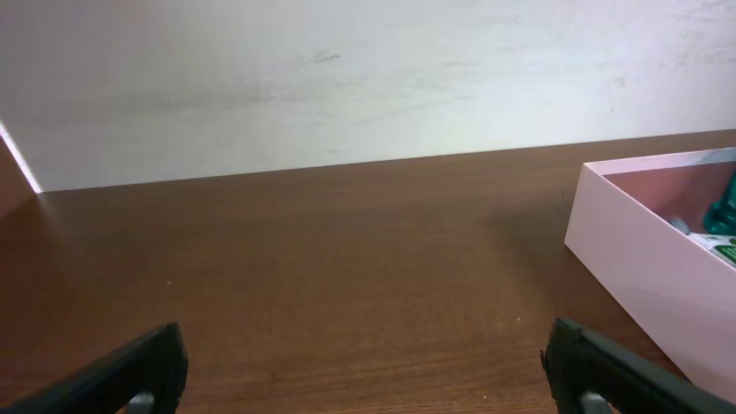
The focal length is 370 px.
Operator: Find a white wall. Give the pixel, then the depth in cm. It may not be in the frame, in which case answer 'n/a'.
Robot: <344, 79>, 57.0 cm
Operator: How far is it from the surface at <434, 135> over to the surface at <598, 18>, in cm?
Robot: roughly 28.5 cm
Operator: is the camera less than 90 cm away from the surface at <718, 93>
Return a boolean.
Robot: true
